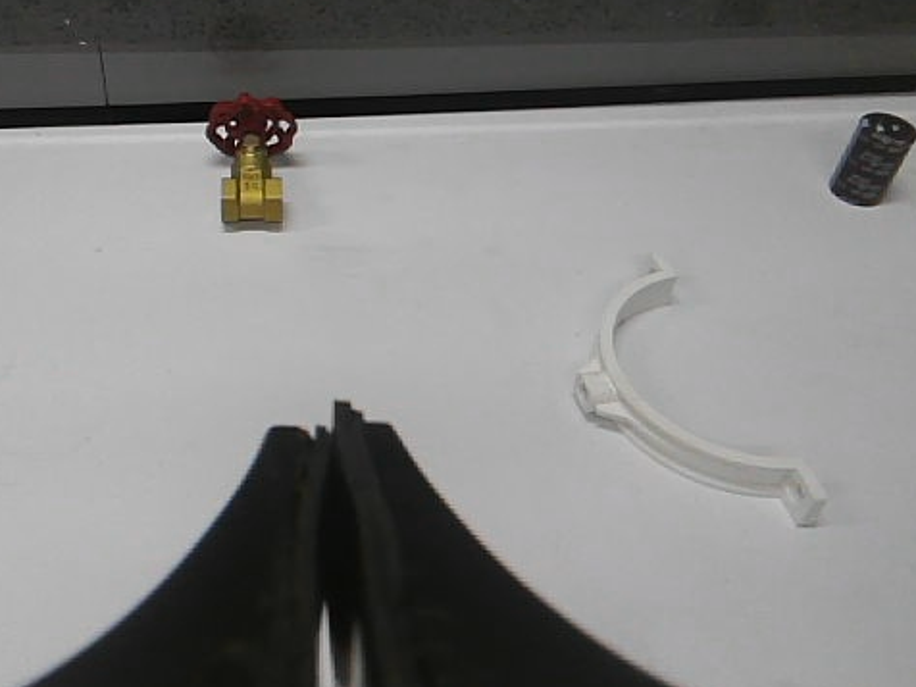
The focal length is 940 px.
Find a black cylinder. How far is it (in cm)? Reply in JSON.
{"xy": [884, 139], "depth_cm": 50.8}
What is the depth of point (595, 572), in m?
0.375
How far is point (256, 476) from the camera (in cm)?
10.8
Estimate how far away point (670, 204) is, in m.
0.544
